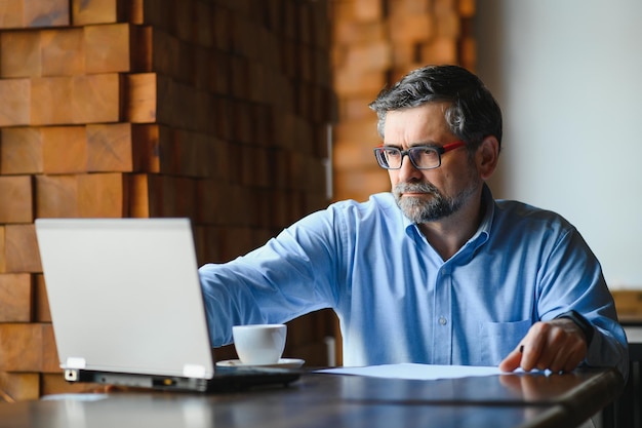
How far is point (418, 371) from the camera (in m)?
2.27
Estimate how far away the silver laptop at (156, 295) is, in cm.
202.3
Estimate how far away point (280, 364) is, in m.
2.32
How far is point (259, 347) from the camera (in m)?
2.30
